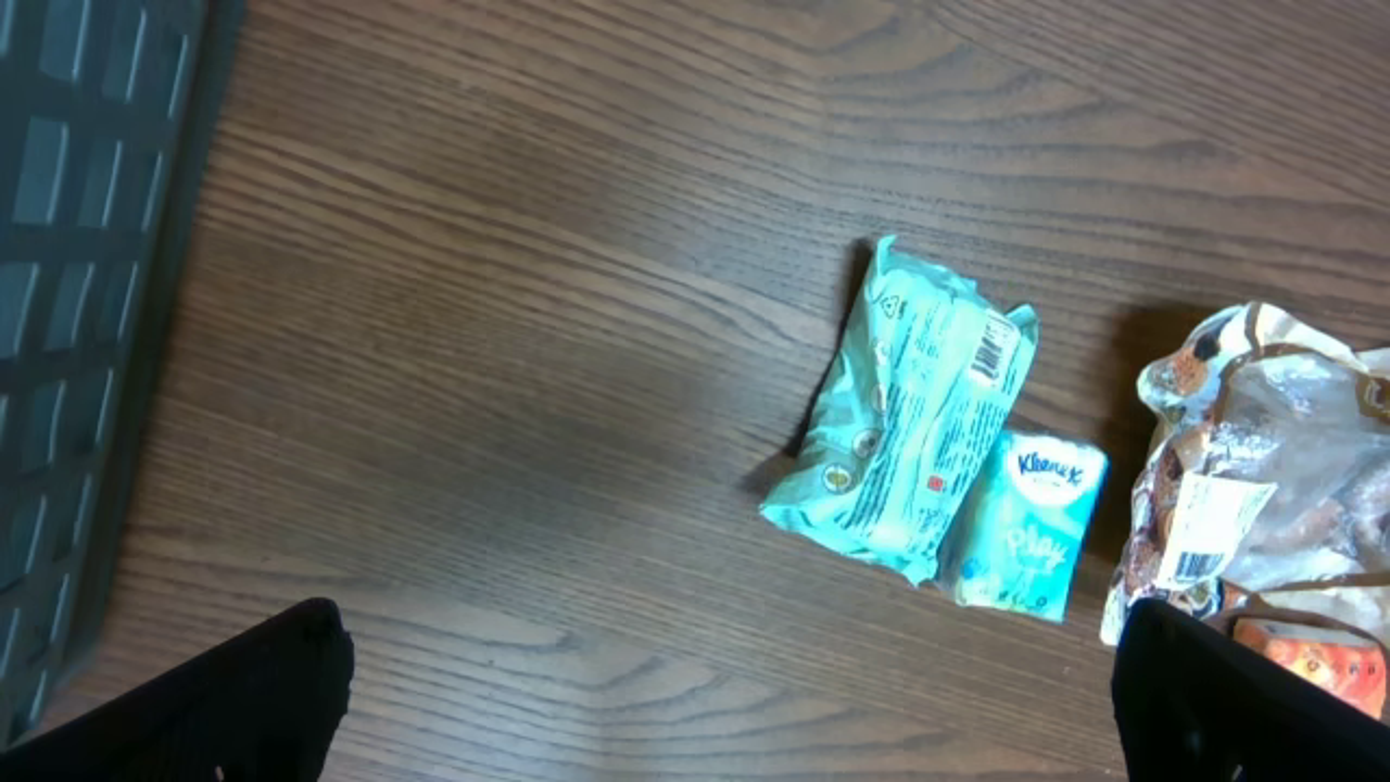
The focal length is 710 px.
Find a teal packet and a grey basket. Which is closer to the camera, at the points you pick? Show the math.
Teal packet: pixel (934, 359), depth ≈ 27.3 cm
Grey basket: pixel (103, 131), depth ≈ 19.0 cm
Depths: 19.0 < 27.3
Answer: grey basket
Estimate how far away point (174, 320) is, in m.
0.274
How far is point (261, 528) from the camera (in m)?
0.288
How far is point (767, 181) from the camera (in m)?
0.284
